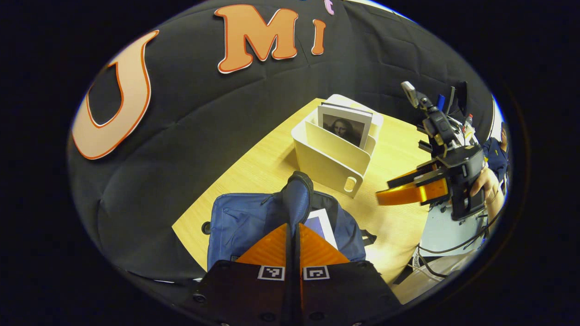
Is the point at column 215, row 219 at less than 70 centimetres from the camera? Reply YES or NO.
YES
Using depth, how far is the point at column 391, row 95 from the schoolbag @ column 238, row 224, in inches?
59.7 inches
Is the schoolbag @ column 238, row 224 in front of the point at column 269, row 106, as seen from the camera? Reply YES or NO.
YES
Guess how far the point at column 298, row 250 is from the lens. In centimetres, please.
9.0 centimetres
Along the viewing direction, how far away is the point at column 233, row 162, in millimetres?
590 millimetres
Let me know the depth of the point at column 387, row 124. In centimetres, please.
68.6 centimetres
